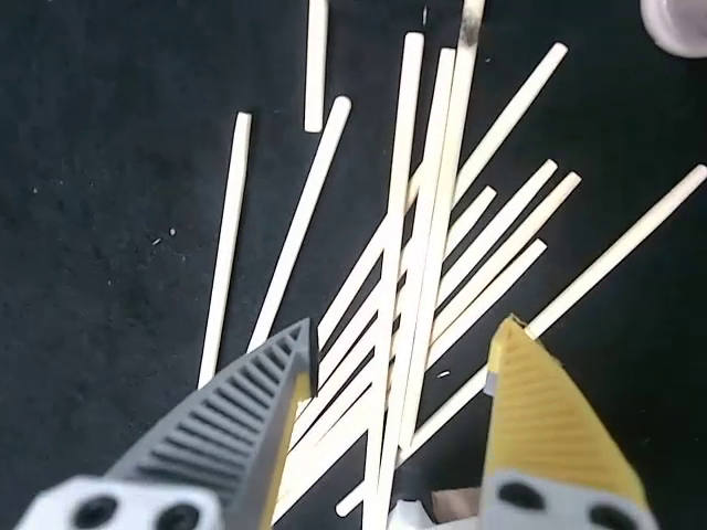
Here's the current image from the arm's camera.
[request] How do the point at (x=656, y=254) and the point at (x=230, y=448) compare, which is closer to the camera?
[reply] The point at (x=230, y=448)
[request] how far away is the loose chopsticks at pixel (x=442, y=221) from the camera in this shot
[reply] About 17.5 cm
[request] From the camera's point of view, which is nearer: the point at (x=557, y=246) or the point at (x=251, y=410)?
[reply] The point at (x=251, y=410)
